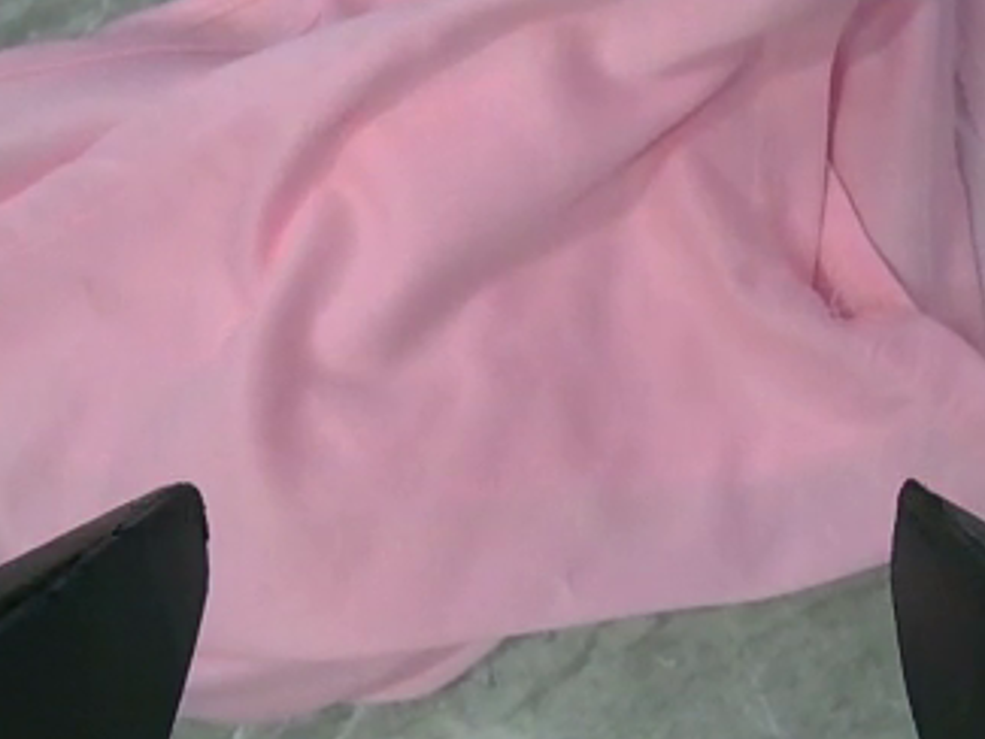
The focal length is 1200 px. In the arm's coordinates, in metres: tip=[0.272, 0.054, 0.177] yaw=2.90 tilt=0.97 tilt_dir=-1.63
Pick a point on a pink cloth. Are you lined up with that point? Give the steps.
Pink cloth: at (577, 210)
Going straight down, the gripper lands at: (731, 487)
Error right in the image: about -0.034 m
Error up in the image: about 0.068 m
Image right, in the arm's axes = (cos(yaw), sin(yaw)) = (cos(2.90), sin(2.90)) = (-0.971, 0.239)
Image up, in the arm's axes = (-sin(yaw), cos(yaw)) = (-0.239, -0.971)
Move = error right * image right + error up * image up = -0.034 * (-0.971, 0.239) + 0.068 * (-0.239, -0.971) = (0.017, -0.074) m
New position = tip + move = (0.272, 0.054) + (0.017, -0.074) = (0.289, -0.020) m
Length of the move = sqrt(0.017^2 + (-0.074)^2) = 0.076 m
Lined up (within 0.02 m)? 0.076 >= 0.02, so no
